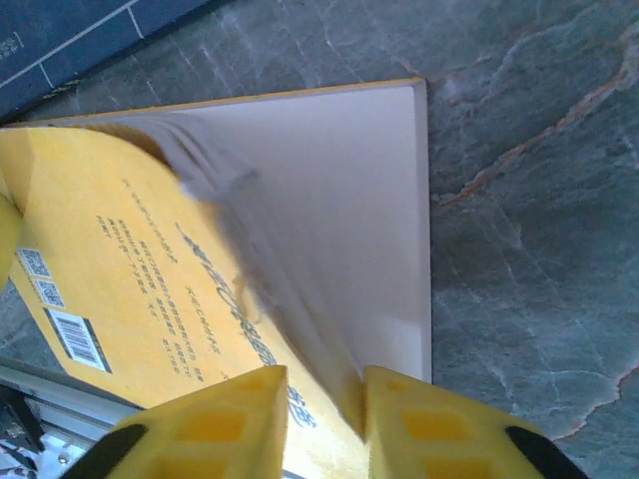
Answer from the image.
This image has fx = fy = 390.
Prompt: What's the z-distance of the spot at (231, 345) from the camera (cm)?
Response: 14.1 centimetres

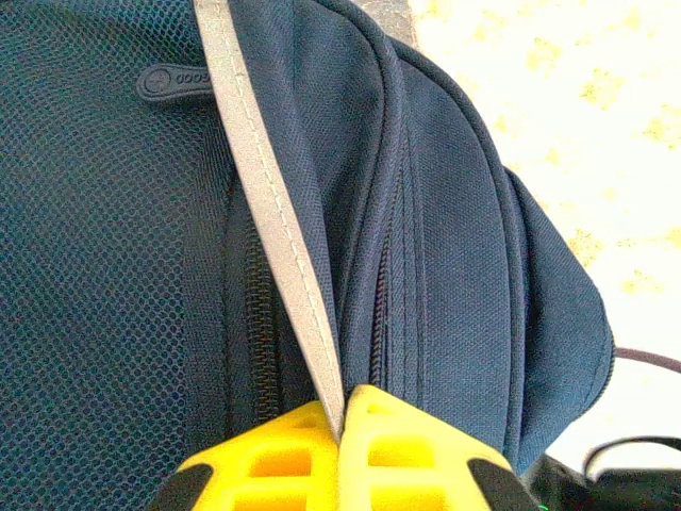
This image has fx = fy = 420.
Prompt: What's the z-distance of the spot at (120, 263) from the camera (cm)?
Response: 11.1 centimetres

